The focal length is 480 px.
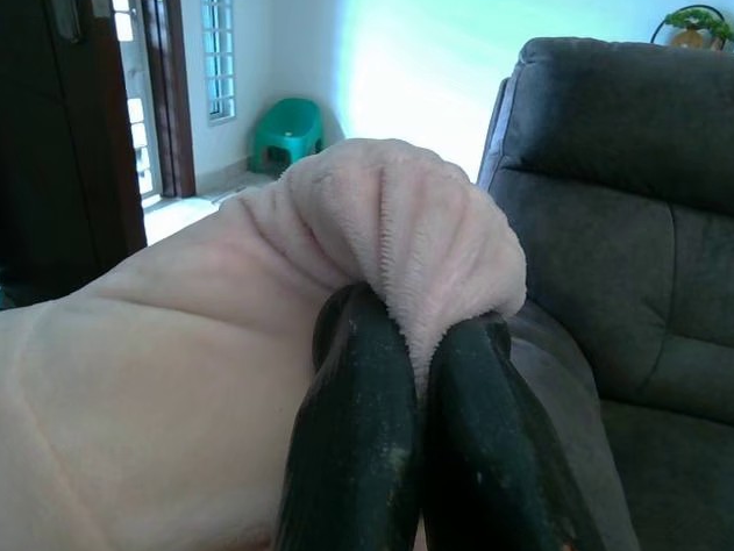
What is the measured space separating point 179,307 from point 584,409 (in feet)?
1.934

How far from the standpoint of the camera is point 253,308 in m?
0.111

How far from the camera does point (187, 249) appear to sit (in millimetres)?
119

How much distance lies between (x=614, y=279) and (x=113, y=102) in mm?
840

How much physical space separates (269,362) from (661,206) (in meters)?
0.795

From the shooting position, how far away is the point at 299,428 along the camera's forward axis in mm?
61

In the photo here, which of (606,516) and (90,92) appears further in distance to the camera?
(90,92)

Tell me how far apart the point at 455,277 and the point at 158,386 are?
68 mm

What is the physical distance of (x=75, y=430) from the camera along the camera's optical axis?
0.092m

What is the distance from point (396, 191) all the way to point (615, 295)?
74.4 cm

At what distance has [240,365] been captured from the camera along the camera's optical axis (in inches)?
4.20

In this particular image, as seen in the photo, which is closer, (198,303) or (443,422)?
(443,422)

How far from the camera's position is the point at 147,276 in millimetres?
117

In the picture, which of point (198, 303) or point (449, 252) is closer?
point (449, 252)

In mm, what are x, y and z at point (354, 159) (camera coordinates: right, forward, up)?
(-3, 94, 23)

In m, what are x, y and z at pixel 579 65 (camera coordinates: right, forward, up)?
(0.335, 0.734, 0.331)

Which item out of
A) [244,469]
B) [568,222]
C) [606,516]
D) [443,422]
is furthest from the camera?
[568,222]

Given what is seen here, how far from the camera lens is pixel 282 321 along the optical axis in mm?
110

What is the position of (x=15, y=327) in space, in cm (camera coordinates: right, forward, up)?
(-8.3, 11.1, -1.2)

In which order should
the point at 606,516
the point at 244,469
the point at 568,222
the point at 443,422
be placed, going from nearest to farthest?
the point at 443,422 → the point at 244,469 → the point at 606,516 → the point at 568,222

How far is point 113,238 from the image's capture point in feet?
2.808

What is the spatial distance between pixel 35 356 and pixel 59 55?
0.887 m

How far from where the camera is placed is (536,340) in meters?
0.662
